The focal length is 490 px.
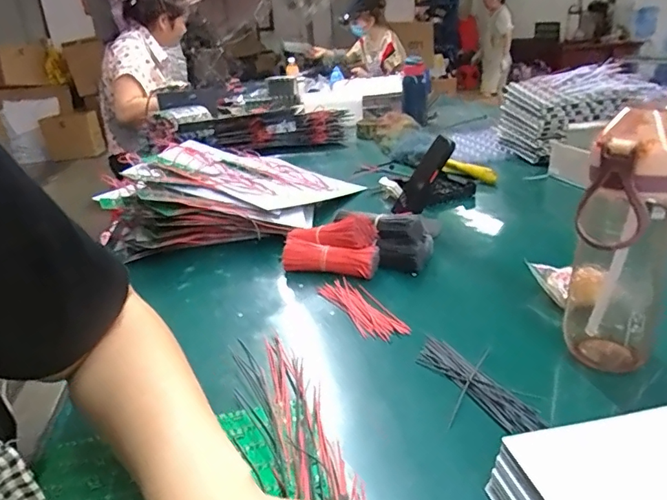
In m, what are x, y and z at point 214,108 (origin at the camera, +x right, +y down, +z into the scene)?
(-0.384, -0.458, 1.603)

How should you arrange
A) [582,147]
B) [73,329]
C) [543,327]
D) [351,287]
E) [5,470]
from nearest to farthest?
1. [5,470]
2. [73,329]
3. [543,327]
4. [351,287]
5. [582,147]

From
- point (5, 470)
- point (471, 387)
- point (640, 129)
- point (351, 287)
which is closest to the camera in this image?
point (5, 470)

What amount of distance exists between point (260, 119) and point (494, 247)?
79.6 centimetres

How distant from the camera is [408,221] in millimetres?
622

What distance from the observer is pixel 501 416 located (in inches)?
15.08

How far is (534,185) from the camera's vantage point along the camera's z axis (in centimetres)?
100.1

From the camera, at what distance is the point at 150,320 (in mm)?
361

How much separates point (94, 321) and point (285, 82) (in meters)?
1.982

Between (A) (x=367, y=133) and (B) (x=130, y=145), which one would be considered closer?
(A) (x=367, y=133)

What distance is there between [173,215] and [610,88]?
35.83 inches

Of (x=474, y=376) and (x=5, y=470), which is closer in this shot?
(x=5, y=470)

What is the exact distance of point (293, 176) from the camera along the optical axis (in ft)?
3.047

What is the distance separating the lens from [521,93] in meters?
1.101

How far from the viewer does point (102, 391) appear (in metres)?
0.317

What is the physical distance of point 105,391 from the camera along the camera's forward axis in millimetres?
317

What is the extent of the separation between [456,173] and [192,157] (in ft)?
1.669

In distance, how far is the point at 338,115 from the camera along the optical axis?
1.352m

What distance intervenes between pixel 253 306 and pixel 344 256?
12.7cm

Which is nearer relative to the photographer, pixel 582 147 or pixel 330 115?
pixel 582 147

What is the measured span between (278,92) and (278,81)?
49 millimetres

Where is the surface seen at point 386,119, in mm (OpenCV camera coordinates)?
(141, -344, 1307)

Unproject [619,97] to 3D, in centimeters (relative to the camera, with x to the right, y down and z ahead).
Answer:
(58.2, -31.0, 100.6)
